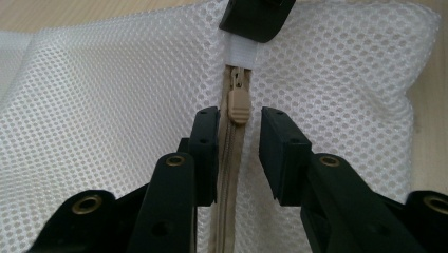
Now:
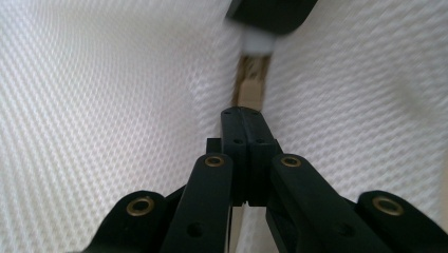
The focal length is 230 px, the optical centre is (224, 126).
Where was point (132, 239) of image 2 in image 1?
on the gripper
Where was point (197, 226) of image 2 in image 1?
on the gripper
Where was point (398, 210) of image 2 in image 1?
on the gripper
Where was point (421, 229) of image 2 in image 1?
on the gripper
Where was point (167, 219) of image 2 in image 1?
on the gripper
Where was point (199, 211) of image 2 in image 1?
on the gripper
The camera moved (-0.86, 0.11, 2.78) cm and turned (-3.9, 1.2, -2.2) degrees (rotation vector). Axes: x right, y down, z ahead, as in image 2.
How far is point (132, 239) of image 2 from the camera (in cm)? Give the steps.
Match in image 1: it moves with the camera, so can't triangulate
Depth ≈ 4.5 cm
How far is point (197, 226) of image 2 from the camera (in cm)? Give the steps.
Match in image 1: it moves with the camera, so can't triangulate
Depth ≈ 4.7 cm
